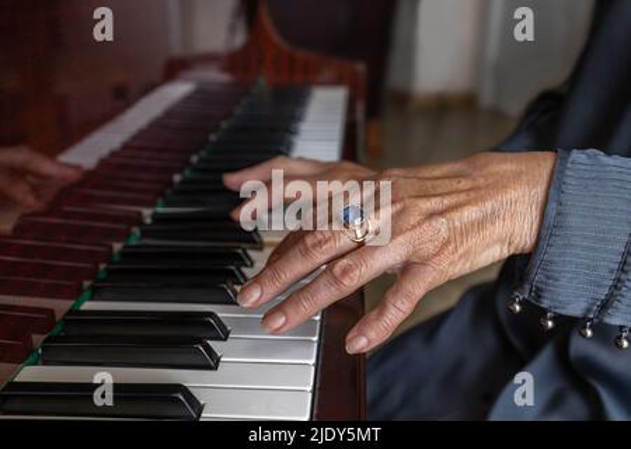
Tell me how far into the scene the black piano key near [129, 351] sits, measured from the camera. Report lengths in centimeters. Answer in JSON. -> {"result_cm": 56.1}
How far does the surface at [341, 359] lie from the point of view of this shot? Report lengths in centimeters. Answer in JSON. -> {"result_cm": 57.8}
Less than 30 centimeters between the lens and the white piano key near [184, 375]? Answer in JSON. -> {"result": false}
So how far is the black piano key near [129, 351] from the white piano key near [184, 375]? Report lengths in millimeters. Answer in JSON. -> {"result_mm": 32}
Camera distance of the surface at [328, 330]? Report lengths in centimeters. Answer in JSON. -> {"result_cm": 60.2}
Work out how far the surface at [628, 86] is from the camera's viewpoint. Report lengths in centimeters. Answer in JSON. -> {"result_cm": 68.8}
